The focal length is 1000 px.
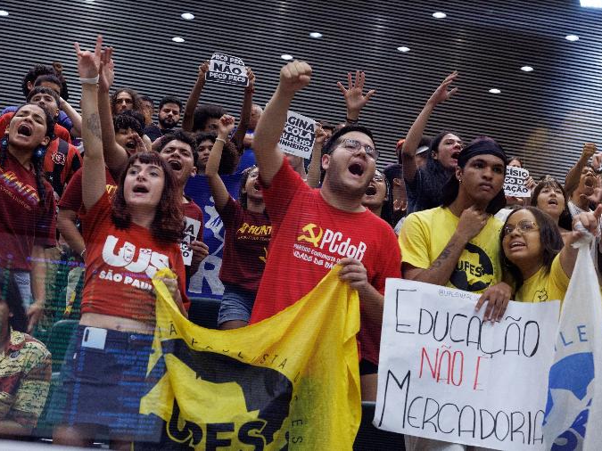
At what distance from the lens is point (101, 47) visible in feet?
13.6

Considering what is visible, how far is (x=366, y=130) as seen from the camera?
13.7 ft

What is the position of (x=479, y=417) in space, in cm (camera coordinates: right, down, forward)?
(60, 65, 335)

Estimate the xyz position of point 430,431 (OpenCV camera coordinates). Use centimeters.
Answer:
(43, 69, 332)

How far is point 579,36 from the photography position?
4719 millimetres

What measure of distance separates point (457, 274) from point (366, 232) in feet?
1.17

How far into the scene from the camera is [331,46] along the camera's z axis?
460 centimetres

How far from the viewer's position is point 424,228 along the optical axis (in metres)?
3.65

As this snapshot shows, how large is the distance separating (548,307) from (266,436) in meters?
1.07

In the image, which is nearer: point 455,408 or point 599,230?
point 455,408

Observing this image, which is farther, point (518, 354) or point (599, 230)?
point (599, 230)

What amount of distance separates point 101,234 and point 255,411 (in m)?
0.80

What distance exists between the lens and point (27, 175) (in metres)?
3.72

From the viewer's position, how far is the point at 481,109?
184 inches

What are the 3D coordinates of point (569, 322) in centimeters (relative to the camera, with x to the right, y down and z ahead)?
(91, 33, 339)

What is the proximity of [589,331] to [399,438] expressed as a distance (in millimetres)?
752

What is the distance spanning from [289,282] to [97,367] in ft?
2.30

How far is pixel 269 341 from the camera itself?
10.9 feet

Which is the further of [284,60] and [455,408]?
[284,60]

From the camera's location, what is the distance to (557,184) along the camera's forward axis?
4.62 m

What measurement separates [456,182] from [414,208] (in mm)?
865
